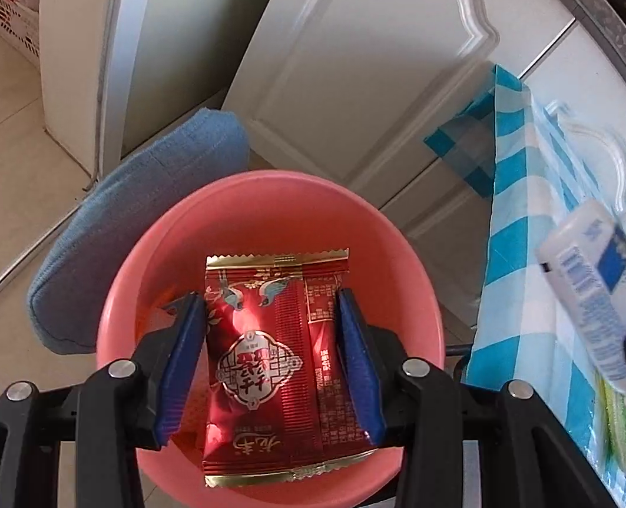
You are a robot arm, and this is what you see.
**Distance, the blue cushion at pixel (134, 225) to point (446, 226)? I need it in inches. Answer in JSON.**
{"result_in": 24.2}

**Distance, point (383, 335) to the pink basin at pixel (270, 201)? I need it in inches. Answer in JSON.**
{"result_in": 6.6}

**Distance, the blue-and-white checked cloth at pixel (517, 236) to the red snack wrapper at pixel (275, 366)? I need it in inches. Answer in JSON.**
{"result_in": 9.1}

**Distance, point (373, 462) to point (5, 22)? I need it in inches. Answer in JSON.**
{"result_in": 50.0}

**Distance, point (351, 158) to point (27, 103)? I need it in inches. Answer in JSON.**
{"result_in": 31.5}

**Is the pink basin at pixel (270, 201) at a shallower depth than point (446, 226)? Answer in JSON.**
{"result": true}

